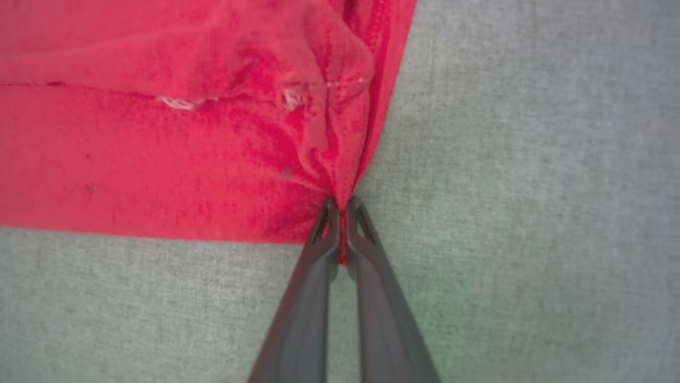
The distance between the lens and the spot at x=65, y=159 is 100 mm.
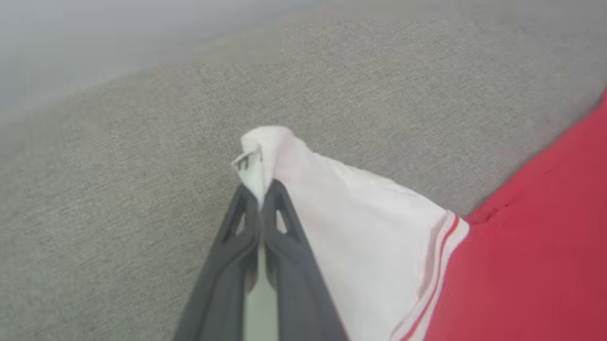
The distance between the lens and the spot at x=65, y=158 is 205 mm.
